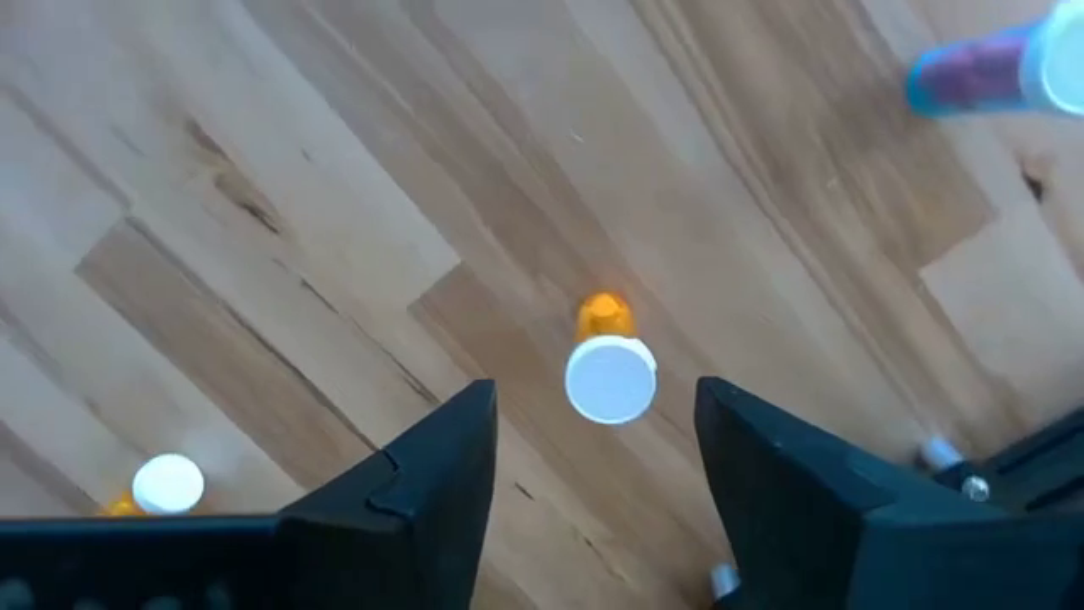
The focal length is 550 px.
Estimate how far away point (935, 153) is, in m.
0.189
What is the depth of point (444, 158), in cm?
20.2
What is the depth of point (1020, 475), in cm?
21.2
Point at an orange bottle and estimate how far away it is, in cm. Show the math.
Location: (608, 363)
Edges: (568, 358), (654, 358)
Size in the image = 654 - 568 = 86 px
Real size: about 2.5 cm
Depth = focal length * real size / size in the image = 550 * 2.5 / 86 = 16.0 cm
